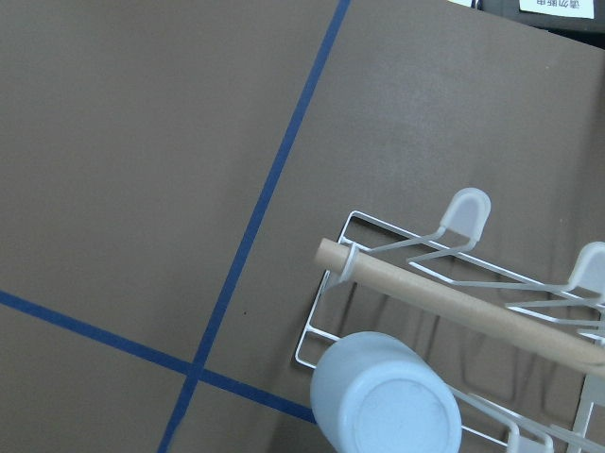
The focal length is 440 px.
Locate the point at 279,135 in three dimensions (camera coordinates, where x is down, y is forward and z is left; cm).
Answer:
(-8.1, 39.3, 2.2)

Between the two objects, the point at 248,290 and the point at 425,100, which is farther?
the point at 425,100

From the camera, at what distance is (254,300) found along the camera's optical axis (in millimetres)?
363

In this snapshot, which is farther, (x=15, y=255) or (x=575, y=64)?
(x=575, y=64)

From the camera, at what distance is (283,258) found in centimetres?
37.0

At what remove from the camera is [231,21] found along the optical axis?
416 mm

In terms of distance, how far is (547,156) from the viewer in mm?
391

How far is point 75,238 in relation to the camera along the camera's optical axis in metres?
0.37

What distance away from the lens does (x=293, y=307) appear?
1.188ft

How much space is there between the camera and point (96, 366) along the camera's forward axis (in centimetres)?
35.1

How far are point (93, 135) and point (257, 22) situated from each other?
0.608 feet

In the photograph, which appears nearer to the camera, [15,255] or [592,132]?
[15,255]

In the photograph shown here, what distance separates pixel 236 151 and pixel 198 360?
0.592ft

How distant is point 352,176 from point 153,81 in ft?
0.67

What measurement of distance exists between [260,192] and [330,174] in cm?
6.4

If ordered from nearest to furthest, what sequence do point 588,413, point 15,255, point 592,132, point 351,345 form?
point 351,345, point 588,413, point 15,255, point 592,132

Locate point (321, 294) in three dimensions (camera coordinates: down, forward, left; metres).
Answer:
(0.058, 0.364, -0.015)

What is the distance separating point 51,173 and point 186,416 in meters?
0.24

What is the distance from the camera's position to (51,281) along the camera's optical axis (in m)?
0.36

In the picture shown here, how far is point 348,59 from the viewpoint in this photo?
0.41 metres

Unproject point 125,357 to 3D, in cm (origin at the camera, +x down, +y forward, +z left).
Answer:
(10.7, 35.3, 14.4)

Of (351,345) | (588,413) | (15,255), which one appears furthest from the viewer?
(15,255)

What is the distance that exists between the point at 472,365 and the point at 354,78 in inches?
10.65
